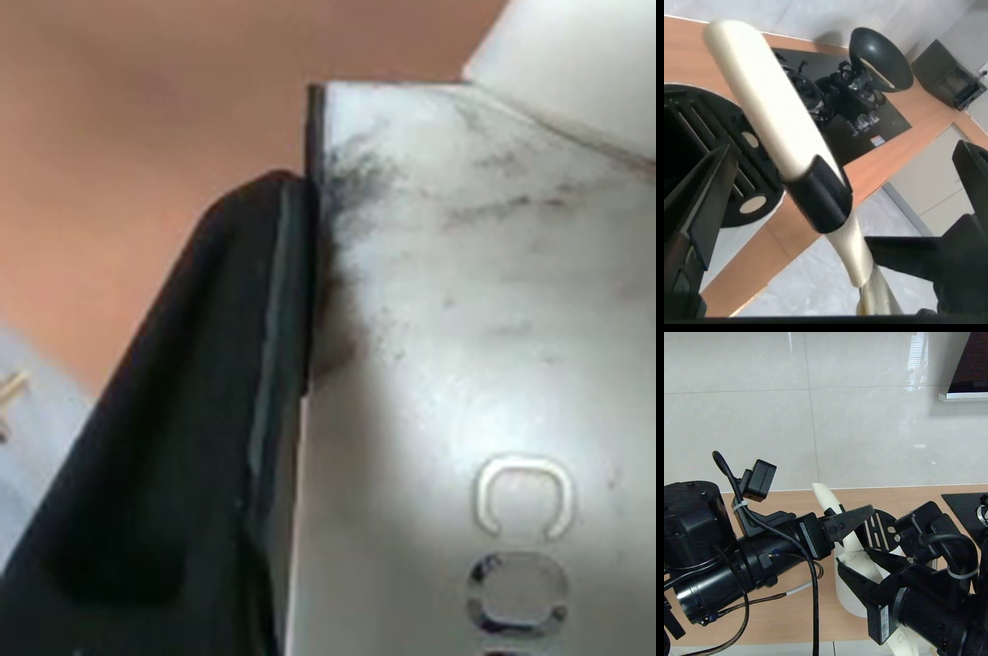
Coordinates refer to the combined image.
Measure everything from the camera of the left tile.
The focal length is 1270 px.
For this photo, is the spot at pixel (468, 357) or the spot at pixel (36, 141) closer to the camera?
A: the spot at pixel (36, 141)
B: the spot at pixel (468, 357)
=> B
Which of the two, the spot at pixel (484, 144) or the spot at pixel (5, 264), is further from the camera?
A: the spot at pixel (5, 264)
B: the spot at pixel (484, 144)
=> A
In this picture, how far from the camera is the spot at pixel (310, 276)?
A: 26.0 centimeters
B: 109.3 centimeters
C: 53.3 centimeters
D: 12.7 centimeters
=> D
